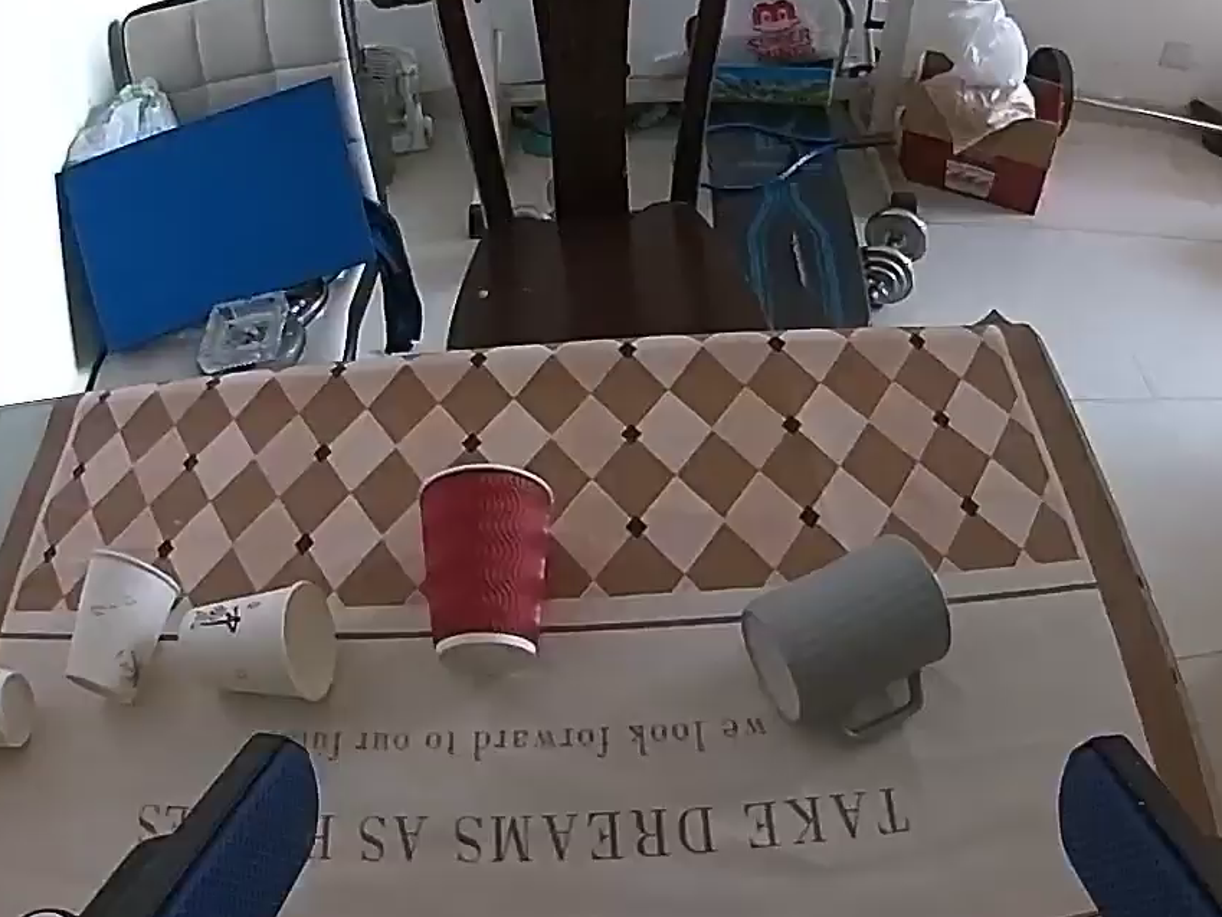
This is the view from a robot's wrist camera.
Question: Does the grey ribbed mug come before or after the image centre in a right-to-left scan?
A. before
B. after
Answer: A. before

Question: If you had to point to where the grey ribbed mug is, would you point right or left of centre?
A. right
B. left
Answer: A. right

